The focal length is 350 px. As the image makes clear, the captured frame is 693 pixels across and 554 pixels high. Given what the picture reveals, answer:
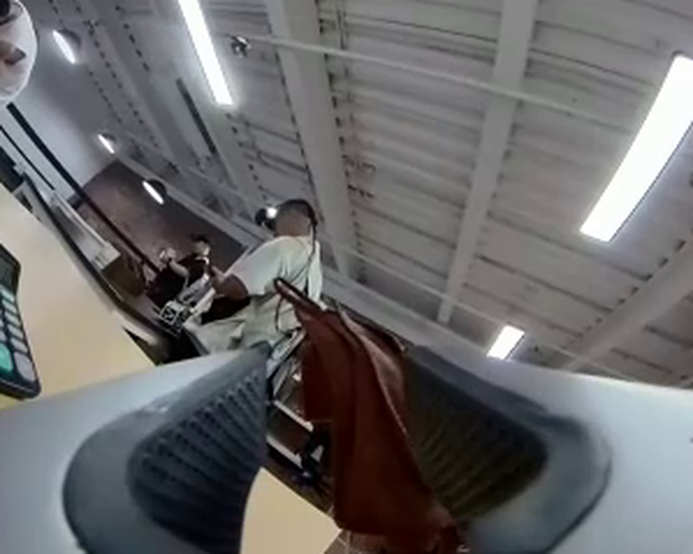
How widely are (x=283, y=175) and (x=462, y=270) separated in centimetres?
252.0

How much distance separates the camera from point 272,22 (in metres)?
2.048

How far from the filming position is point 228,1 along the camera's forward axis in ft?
7.963

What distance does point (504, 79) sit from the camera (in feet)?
5.635

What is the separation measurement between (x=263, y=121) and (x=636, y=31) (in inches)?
141.73

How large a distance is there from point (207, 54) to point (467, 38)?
82.14 inches

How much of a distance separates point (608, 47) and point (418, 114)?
1473 mm

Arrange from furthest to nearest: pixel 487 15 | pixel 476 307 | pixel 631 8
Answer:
pixel 476 307, pixel 487 15, pixel 631 8

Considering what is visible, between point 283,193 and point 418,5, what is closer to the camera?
point 418,5

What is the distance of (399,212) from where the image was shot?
3833mm

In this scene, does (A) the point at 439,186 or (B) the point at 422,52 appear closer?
(B) the point at 422,52

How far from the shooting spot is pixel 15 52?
1117 millimetres

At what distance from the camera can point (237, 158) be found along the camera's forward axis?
4.560 meters

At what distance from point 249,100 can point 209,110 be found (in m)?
0.789

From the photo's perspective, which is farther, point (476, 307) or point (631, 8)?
point (476, 307)

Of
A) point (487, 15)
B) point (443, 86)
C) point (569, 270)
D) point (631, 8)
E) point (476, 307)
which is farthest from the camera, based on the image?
point (476, 307)

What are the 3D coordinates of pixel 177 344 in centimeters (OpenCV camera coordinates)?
(-62.3, 27.5, 126.4)

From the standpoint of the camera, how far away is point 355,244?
4.995 meters

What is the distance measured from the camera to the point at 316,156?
10.779 feet

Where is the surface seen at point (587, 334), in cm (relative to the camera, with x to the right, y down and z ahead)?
(271.1, 78.5, 369.4)

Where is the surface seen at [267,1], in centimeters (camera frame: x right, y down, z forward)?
(-55.5, -190.5, 190.0)

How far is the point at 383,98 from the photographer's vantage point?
2595 millimetres

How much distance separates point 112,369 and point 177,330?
2.984 feet
